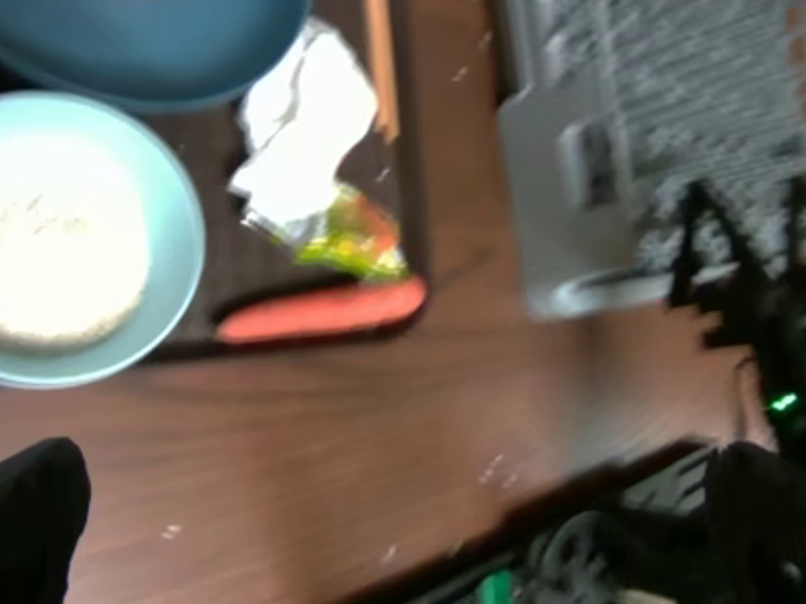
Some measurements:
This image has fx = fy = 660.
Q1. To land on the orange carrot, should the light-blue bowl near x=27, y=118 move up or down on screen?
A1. down

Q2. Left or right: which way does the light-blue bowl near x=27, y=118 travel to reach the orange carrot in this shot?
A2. right

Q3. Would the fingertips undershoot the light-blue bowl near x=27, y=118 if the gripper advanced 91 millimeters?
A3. Yes

